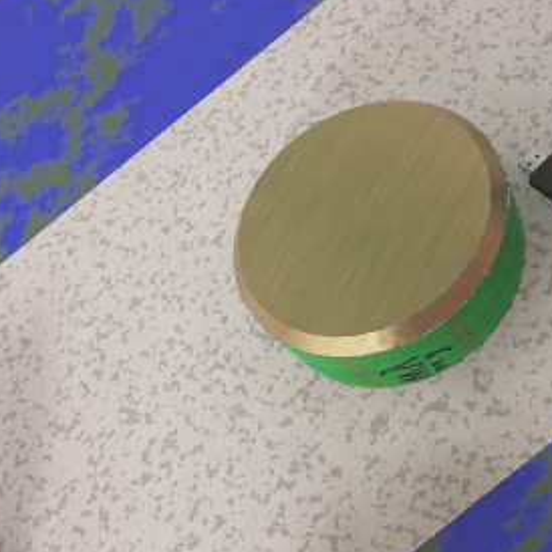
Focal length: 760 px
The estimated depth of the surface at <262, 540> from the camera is 22.3 centimetres.
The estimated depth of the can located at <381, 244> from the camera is 20.9 centimetres.
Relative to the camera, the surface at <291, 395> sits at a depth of 24.1 centimetres.
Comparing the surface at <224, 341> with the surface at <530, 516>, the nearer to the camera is the surface at <530, 516>.
